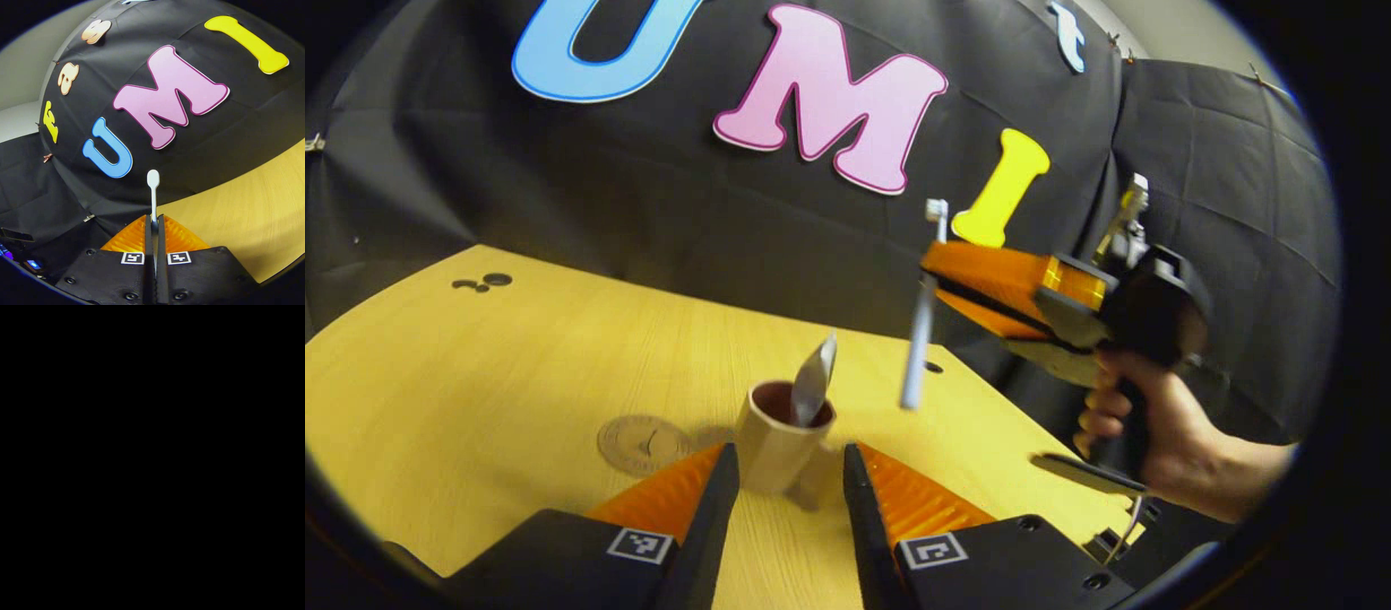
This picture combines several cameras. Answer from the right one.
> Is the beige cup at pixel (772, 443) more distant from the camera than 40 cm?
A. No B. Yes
A
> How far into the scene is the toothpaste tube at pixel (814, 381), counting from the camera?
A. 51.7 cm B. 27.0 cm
B
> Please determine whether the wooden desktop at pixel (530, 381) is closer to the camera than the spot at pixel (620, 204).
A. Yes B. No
A
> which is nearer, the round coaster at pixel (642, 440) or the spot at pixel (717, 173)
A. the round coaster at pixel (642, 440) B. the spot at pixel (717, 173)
A
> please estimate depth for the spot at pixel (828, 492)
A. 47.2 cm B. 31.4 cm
B
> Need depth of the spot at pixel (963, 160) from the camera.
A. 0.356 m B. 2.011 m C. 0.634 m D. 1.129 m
C
